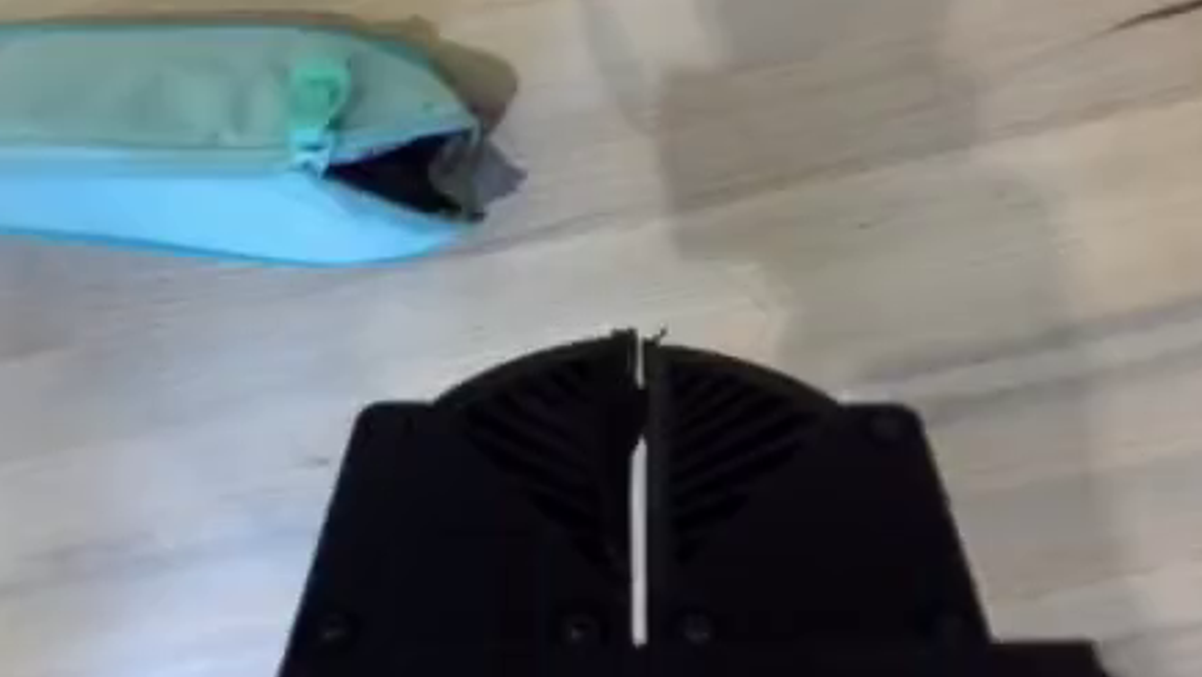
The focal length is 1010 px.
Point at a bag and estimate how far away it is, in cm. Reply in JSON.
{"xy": [92, 142], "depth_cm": 30.8}
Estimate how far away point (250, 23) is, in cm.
38.7
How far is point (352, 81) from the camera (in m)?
0.319
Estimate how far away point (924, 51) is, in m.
0.376
